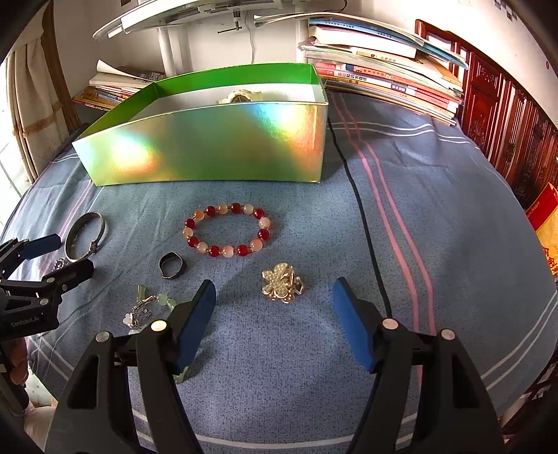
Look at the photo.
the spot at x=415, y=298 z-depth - 11.3 cm
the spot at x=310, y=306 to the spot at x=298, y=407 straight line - 6.1 cm
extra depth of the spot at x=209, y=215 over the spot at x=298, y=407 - 8.1 cm
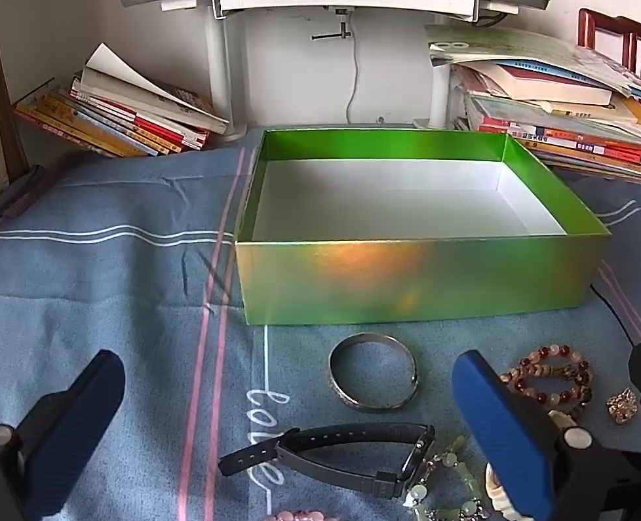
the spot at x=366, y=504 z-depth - 18.3 cm
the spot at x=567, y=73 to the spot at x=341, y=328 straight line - 41.2 cm
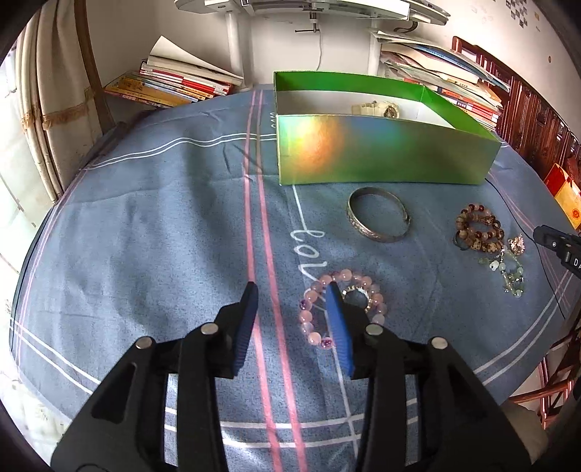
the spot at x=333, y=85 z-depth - 30.2 cm
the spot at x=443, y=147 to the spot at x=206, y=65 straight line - 44.8 cm
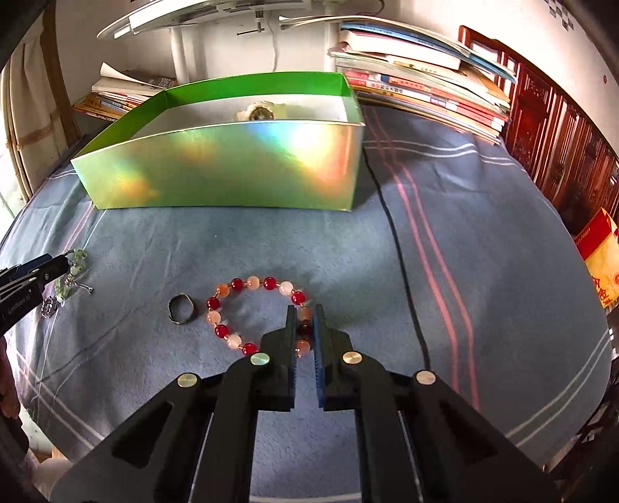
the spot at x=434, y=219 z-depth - 18.0 cm
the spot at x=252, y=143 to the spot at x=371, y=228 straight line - 10.4 cm
